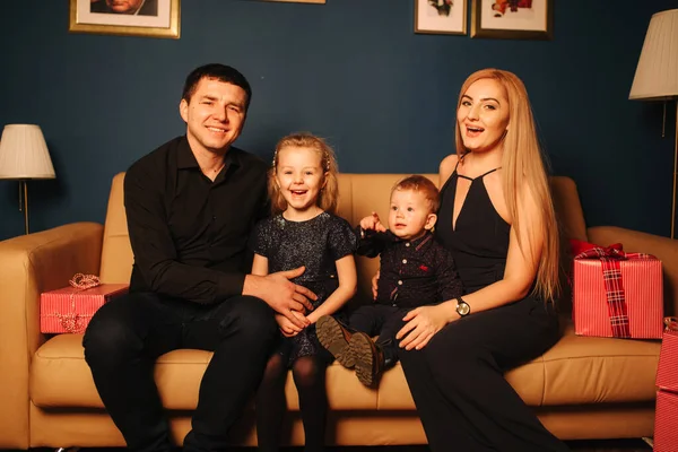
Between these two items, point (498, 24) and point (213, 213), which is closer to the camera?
point (213, 213)

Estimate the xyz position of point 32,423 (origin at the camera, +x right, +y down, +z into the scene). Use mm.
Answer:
(-1045, 672, 2146)

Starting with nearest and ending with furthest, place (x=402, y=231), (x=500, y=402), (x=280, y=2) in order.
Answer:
(x=500, y=402)
(x=402, y=231)
(x=280, y=2)

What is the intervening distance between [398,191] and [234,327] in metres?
0.77

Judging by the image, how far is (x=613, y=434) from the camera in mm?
2201

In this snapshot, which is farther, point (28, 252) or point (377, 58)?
point (377, 58)

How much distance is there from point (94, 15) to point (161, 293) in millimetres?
1634

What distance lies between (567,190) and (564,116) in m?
0.61

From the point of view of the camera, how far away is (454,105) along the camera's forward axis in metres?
3.31

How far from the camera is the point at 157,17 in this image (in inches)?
121

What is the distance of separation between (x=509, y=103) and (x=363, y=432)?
125 centimetres

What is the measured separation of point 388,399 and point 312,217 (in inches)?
26.8

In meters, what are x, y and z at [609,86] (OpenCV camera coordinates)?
(1.46, -0.75, 3.41)

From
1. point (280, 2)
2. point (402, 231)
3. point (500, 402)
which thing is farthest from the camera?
point (280, 2)

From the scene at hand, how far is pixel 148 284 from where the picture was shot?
7.12ft

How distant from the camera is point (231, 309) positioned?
2.03m

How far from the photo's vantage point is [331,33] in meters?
3.20

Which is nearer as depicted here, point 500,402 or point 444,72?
point 500,402

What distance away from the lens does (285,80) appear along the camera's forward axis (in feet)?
10.5

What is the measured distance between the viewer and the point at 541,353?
2.06 m

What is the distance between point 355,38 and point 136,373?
204 cm

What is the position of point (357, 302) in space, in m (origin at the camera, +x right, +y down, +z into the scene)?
(0.08, 0.32, 2.64)

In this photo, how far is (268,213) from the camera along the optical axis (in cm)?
250
